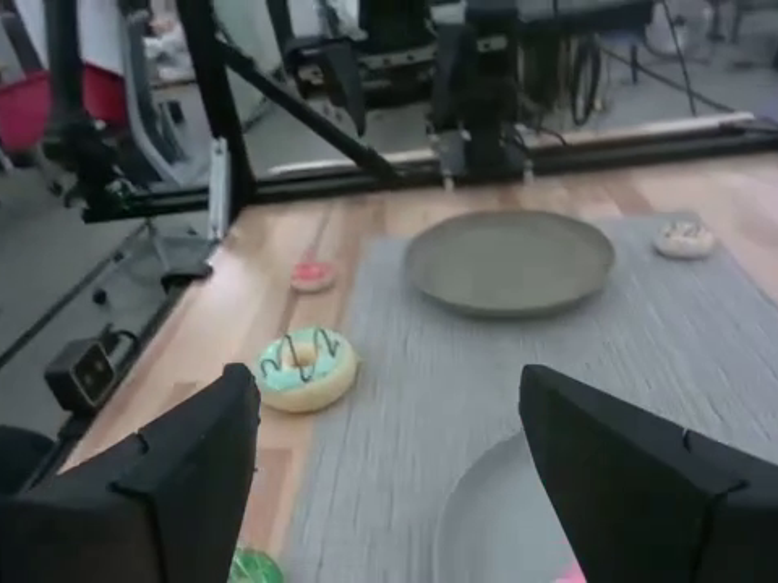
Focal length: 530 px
Input: Which of these is nearer to the robot's fingertips: the mint-green donut near (282, 378) or the plate near (512, 264)?
(a) the mint-green donut (b) the plate
Output: a
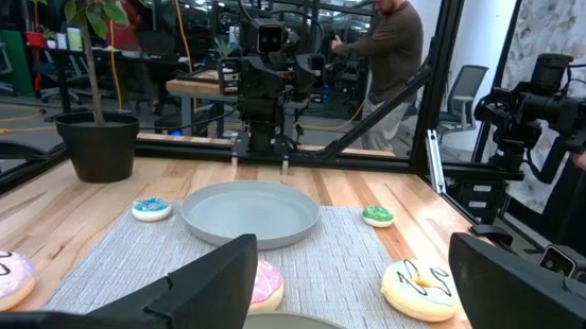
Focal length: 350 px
Input: Which of these is nearer to the robot's fingertips: the pink donut near (7, 266) or the white-lilac donut near (418, 283)?
(a) the pink donut (b) the white-lilac donut
Output: b
